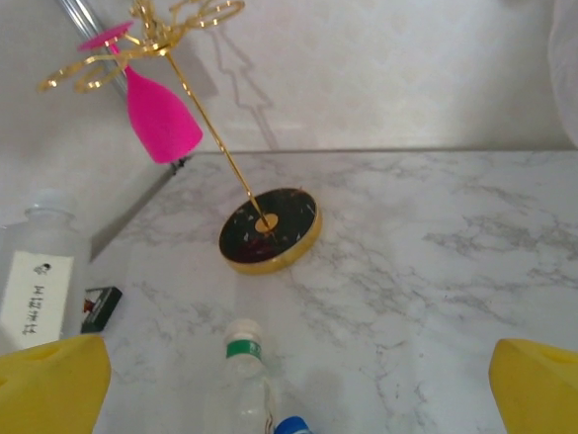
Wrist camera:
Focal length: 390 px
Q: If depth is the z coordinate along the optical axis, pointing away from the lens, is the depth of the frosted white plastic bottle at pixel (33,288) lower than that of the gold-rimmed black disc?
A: yes
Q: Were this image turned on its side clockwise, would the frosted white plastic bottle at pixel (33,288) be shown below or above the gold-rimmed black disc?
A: above
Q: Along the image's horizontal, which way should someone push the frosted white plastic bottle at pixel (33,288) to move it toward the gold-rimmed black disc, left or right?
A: right
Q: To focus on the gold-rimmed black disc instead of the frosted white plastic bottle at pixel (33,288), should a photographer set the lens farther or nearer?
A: farther
